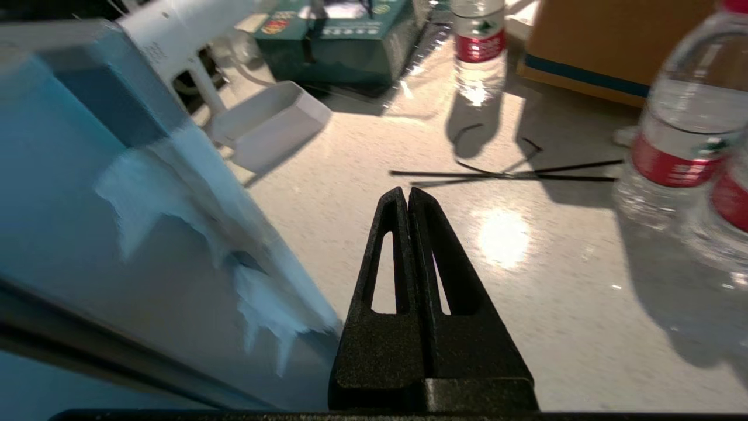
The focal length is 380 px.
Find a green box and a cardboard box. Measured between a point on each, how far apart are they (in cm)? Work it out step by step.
Green box: pixel (354, 51), depth ≈ 54.0 cm
Cardboard box: pixel (601, 42), depth ≈ 38.6 cm
Difference across the image ≈ 27.0 cm
Depth difference = 54.0 - 38.6 = 15.4 cm
Straight-line distance = sqrt(difference across the image^2 + depth difference^2) = sqrt(27.0^2 + 15.4^2) = 31.1 cm
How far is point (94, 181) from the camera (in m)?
0.095
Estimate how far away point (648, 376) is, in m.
0.284
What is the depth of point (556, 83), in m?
0.449
